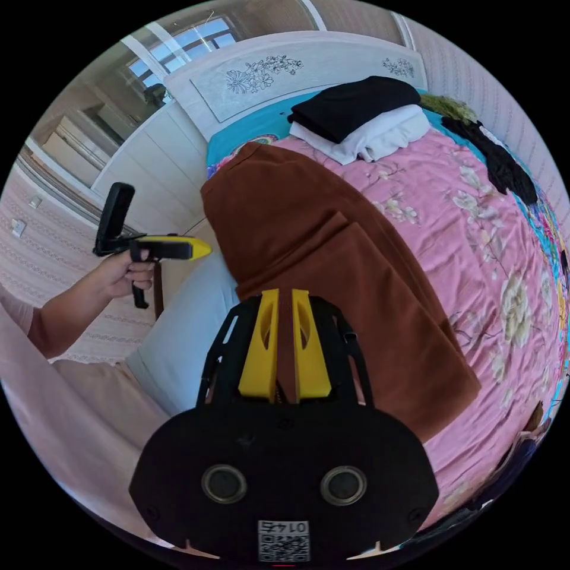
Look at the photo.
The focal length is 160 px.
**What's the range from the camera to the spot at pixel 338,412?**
1.8 in.

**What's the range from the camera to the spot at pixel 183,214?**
40.0 in.

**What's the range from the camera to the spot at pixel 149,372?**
8.0 in.

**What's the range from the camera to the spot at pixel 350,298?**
7.8 in.

